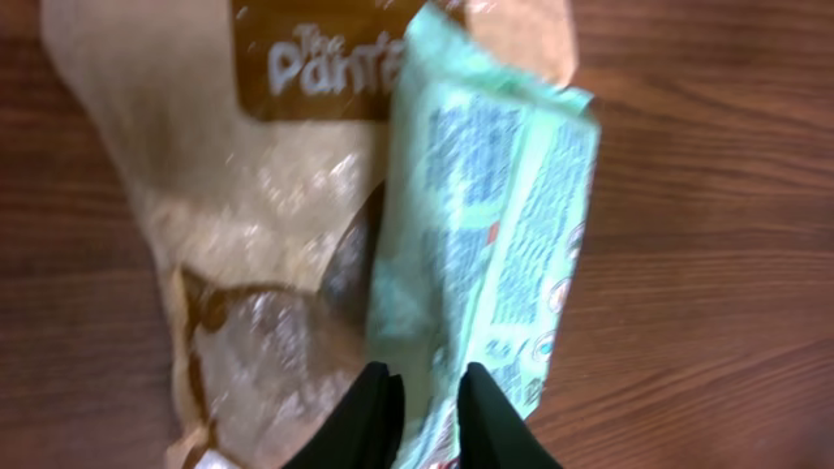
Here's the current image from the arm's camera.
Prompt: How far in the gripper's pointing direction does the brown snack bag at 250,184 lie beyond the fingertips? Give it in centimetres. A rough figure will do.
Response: Approximately 5 centimetres.

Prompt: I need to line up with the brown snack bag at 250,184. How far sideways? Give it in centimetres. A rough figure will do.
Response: Left 5 centimetres.

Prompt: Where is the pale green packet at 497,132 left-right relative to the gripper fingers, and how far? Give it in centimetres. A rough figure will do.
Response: Right 2 centimetres.

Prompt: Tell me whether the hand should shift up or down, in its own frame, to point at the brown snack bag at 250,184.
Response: Up.

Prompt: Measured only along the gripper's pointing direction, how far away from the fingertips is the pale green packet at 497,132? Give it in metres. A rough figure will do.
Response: Approximately 0.03 metres.

